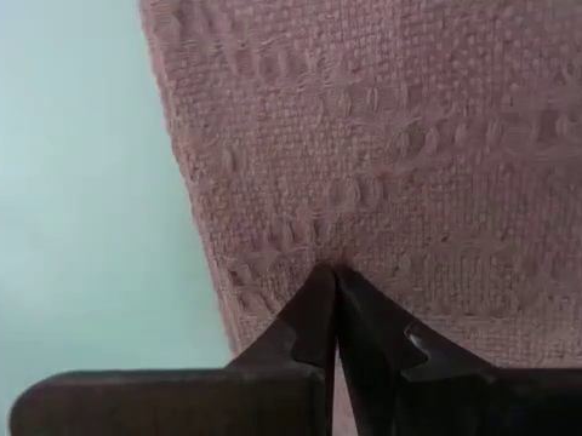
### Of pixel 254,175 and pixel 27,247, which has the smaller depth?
pixel 254,175

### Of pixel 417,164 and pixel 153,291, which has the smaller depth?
pixel 417,164

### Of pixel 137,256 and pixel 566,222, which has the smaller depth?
pixel 566,222

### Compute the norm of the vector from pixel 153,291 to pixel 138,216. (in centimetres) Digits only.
3

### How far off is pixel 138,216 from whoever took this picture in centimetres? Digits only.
11

